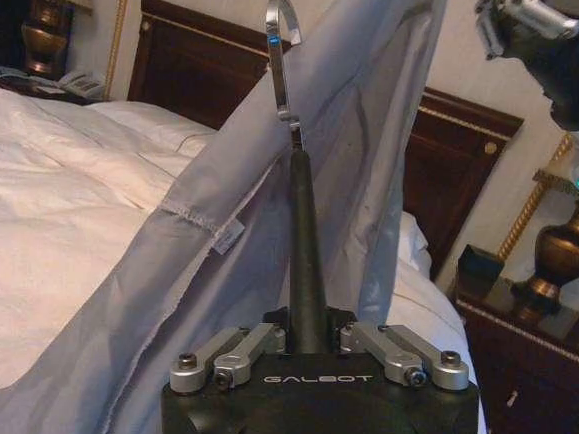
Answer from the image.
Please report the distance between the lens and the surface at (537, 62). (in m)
It's roughly 0.302 m from the lens.

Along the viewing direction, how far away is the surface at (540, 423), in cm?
127.6 cm, roughly.

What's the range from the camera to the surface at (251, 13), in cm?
About 197.6 cm.

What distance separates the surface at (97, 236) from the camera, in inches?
Roughly 31.6 in.

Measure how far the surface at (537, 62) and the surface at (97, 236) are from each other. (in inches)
Roughly 30.9 in in a straight line.

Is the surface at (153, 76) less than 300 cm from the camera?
Yep.

